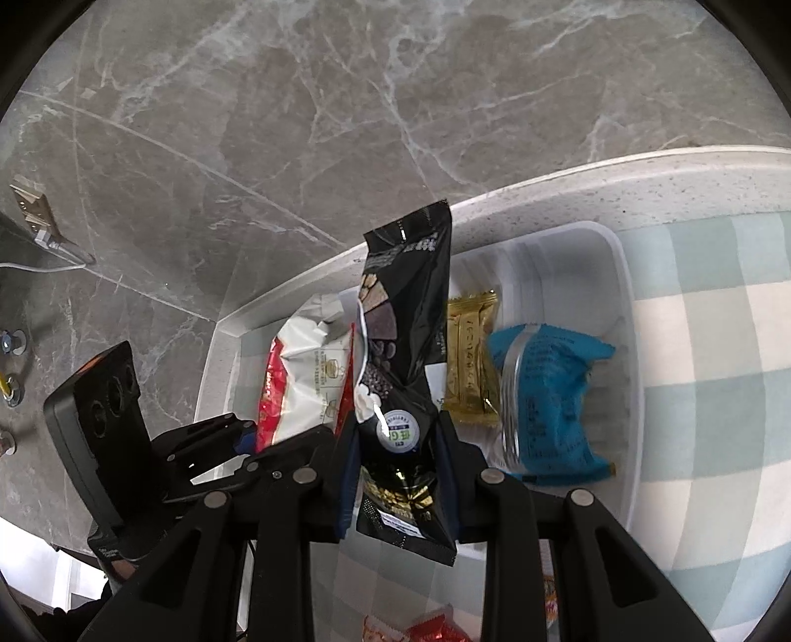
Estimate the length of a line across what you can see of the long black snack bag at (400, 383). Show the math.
Real size ~ 3.2 cm
Edge pixels: (358, 384), (444, 383)
Size in the image = sqrt((444 - 358)**2 + (384 - 383)**2) = 86 px
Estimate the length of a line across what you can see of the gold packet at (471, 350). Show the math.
Real size ~ 8.7 cm
Edge pixels: (471, 296), (471, 422)
Size in the image = 422 - 296 = 126 px
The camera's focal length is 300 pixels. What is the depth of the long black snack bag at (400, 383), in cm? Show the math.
Depth = focal length * real size / size in the image = 300 * 3.2 / 86 = 11.2 cm
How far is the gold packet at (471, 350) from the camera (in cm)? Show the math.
Depth = focal length * real size / size in the image = 300 * 8.7 / 126 = 20.7 cm
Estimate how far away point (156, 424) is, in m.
0.460
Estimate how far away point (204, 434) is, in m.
0.176
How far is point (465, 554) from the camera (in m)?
0.165
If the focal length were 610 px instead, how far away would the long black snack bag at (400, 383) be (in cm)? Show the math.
Depth = focal length * real size / size in the image = 610 * 3.2 / 86 = 22.7 cm
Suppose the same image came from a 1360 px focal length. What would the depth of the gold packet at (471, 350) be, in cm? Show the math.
Depth = focal length * real size / size in the image = 1360 * 8.7 / 126 = 93.9 cm
